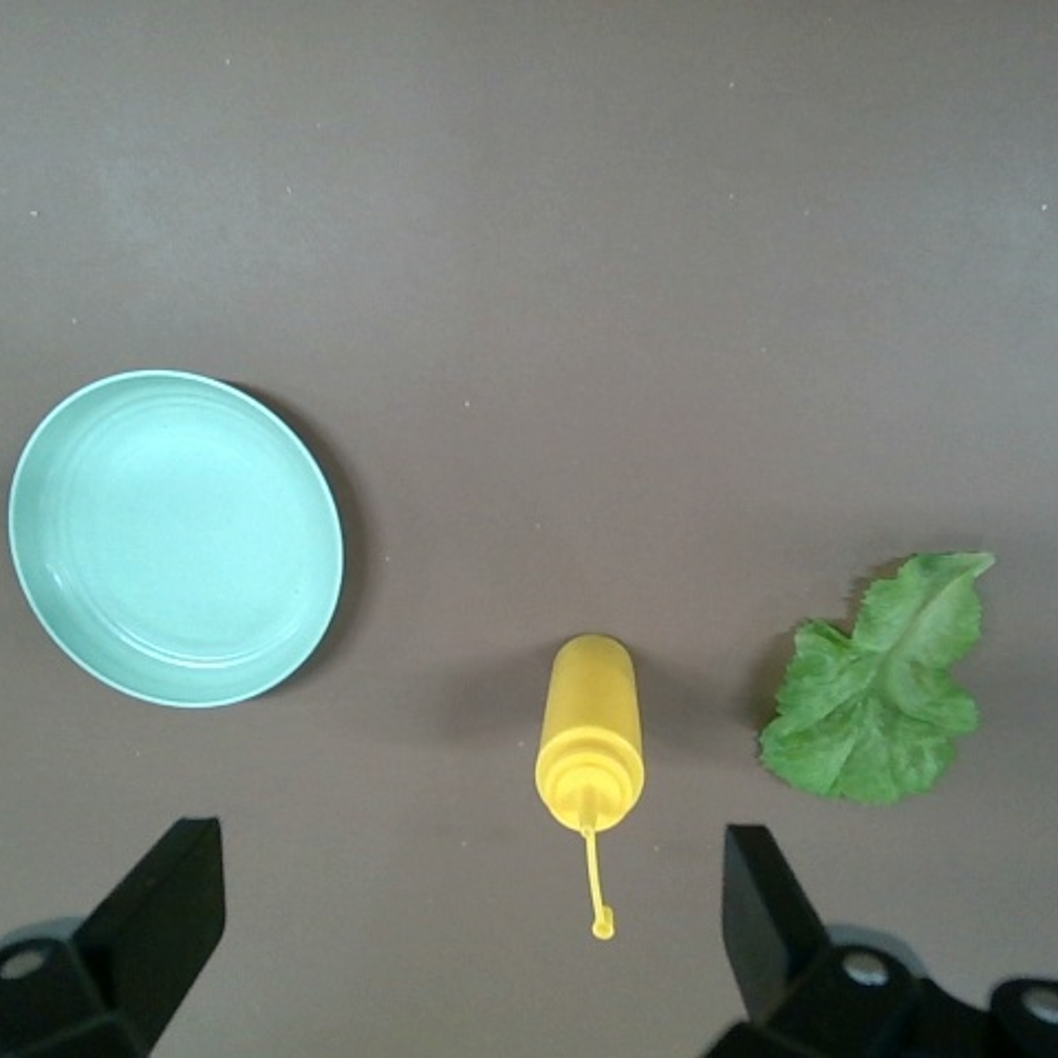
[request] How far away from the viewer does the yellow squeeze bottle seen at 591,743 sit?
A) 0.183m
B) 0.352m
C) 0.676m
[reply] B
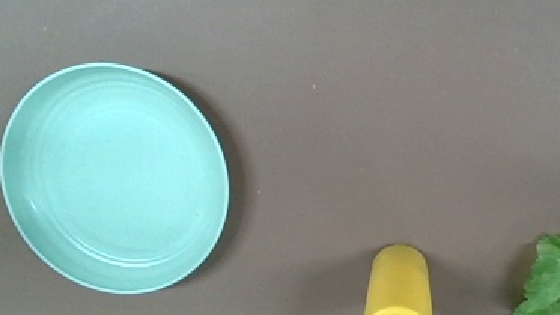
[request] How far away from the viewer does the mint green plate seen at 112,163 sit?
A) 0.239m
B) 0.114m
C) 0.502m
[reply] C
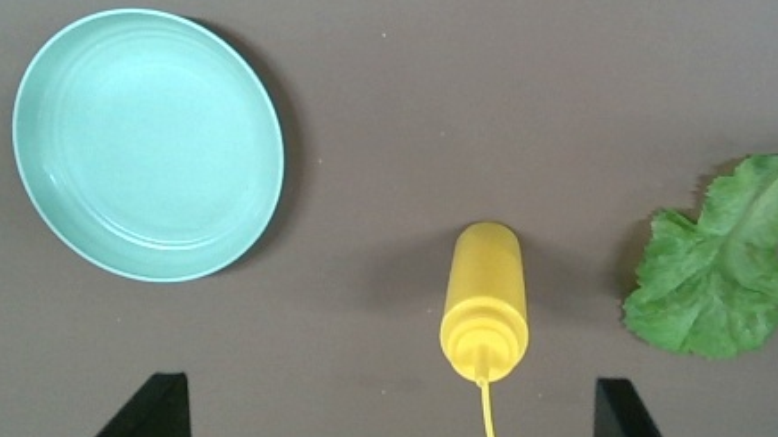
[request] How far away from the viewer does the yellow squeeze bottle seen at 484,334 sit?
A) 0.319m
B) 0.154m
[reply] A
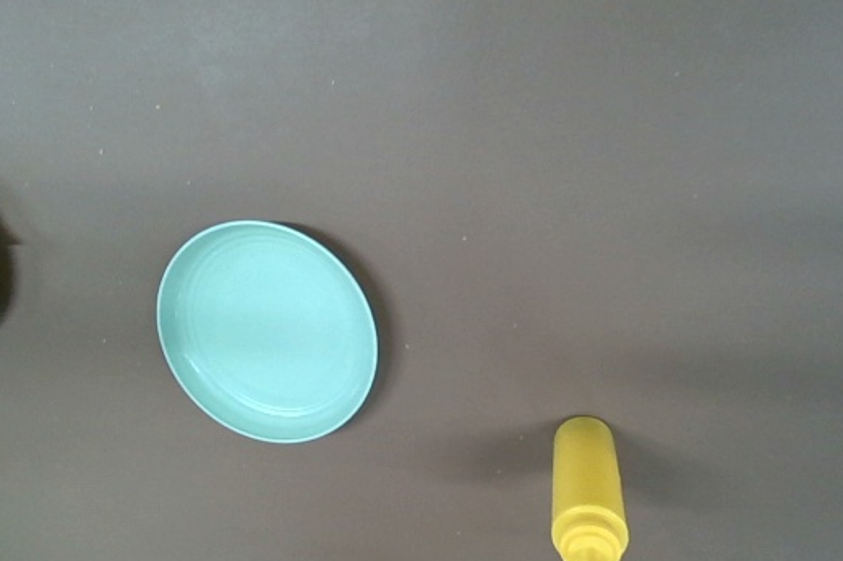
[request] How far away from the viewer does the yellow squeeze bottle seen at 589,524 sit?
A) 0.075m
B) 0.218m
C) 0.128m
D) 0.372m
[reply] D
